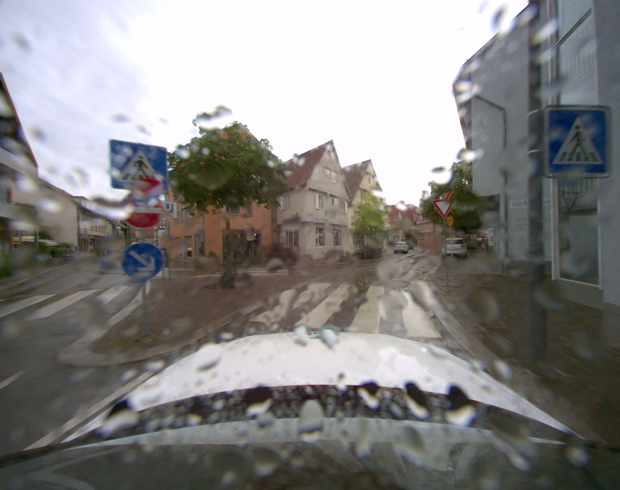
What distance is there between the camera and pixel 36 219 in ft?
62.4

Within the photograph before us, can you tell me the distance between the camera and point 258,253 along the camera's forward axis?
22.1 m

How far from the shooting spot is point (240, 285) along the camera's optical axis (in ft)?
27.9

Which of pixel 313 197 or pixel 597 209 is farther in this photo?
pixel 313 197

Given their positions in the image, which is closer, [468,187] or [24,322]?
[24,322]

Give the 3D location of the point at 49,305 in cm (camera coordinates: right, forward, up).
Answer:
(-730, 639, -168)

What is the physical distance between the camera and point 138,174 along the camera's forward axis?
3698mm

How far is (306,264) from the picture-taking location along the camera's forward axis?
20.8 meters

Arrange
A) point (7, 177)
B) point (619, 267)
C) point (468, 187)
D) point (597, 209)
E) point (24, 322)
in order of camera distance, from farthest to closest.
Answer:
1. point (7, 177)
2. point (468, 187)
3. point (24, 322)
4. point (597, 209)
5. point (619, 267)

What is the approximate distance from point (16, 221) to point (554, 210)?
3098 centimetres

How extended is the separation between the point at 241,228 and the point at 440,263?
51.9ft

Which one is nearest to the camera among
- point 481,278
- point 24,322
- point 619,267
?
point 619,267

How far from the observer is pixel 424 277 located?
30.7 feet

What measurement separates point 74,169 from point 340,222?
22.5 meters

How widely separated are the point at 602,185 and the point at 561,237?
3.00 meters

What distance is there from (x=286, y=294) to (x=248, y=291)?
130 cm

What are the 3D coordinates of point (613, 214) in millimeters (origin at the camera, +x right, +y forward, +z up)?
(4584, 3556, 445)

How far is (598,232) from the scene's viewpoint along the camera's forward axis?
3785 millimetres

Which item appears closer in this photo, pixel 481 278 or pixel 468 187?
pixel 468 187

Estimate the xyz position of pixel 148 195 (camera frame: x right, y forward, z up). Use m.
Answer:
(-2.70, 3.79, 0.77)

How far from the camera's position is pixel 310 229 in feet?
69.6

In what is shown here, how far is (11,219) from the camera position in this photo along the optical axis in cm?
1634

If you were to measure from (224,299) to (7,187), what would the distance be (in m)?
25.9
